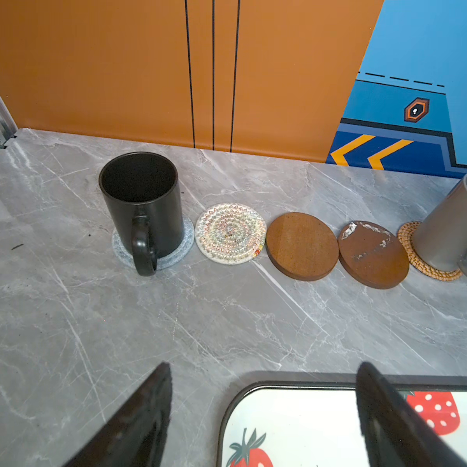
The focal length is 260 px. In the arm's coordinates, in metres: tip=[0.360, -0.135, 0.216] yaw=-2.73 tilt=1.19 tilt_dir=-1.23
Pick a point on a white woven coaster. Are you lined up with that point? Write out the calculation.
White woven coaster: at (230, 234)
Where the gripper would land, going straight down: (226, 437)
Gap right in the picture ~ -0.013 m
Gap up in the picture ~ 0.222 m
Picture right, in the arm's axes = (cos(yaw), sin(yaw)) = (cos(-2.73), sin(-2.73)) = (-0.916, -0.400)
Picture up, in the arm's axes = (-sin(yaw), cos(yaw)) = (0.400, -0.916)
Move = gap right * picture right + gap up * picture up = -0.013 * (-0.916, -0.400) + 0.222 * (0.400, -0.916) = (0.101, -0.198) m
Goal = tip + move = (0.360, -0.135) + (0.101, -0.198) = (0.461, -0.333) m
Distance to move = sqrt(0.101**2 + (-0.198)**2) = 0.222 m
Lined up (within 0.02 m)? 0.222 >= 0.02, so no
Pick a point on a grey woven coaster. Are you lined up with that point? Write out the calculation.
Grey woven coaster: at (184, 246)
Where the gripper would land, going straight down: (226, 437)
Gap right in the picture ~ -0.073 m
Gap up in the picture ~ 0.195 m
Picture right, in the arm's axes = (cos(yaw), sin(yaw)) = (cos(-2.73), sin(-2.73)) = (-0.916, -0.400)
Picture up, in the arm's axes = (-sin(yaw), cos(yaw)) = (0.400, -0.916)
Move = gap right * picture right + gap up * picture up = -0.073 * (-0.916, -0.400) + 0.195 * (0.400, -0.916) = (0.145, -0.149) m
Goal = tip + move = (0.360, -0.135) + (0.145, -0.149) = (0.505, -0.284) m
Distance to move = sqrt(0.145**2 + (-0.149)**2) = 0.208 m
Lined up (within 0.02 m)? 0.208 >= 0.02, so no
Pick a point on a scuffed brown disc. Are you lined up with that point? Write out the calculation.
Scuffed brown disc: at (373, 255)
Where the gripper would land, going straight down: (226, 437)
Gap right in the picture ~ 0.199 m
Gap up in the picture ~ 0.202 m
Picture right, in the arm's axes = (cos(yaw), sin(yaw)) = (cos(-2.73), sin(-2.73)) = (-0.916, -0.400)
Picture up, in the arm's axes = (-sin(yaw), cos(yaw)) = (0.400, -0.916)
Move = gap right * picture right + gap up * picture up = 0.199 * (-0.916, -0.400) + 0.202 * (0.400, -0.916) = (-0.101, -0.265) m
Goal = tip + move = (0.360, -0.135) + (-0.101, -0.265) = (0.259, -0.400) m
Distance to move = sqrt((-0.101)**2 + (-0.265)**2) = 0.284 m
Lined up (within 0.02 m)? 0.284 >= 0.02, so no
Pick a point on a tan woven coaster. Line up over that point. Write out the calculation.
Tan woven coaster: at (422, 259)
Where the gripper would land, going straight down: (226, 437)
Gap right in the picture ~ 0.278 m
Gap up in the picture ~ 0.202 m
Picture right, in the arm's axes = (cos(yaw), sin(yaw)) = (cos(-2.73), sin(-2.73)) = (-0.916, -0.400)
Picture up, in the arm's axes = (-sin(yaw), cos(yaw)) = (0.400, -0.916)
Move = gap right * picture right + gap up * picture up = 0.278 * (-0.916, -0.400) + 0.202 * (0.400, -0.916) = (-0.174, -0.296) m
Goal = tip + move = (0.360, -0.135) + (-0.174, -0.296) = (0.186, -0.431) m
Distance to move = sqrt((-0.174)**2 + (-0.296)**2) = 0.343 m
Lined up before moving (within 0.02 m)? 0.343 >= 0.02, so no
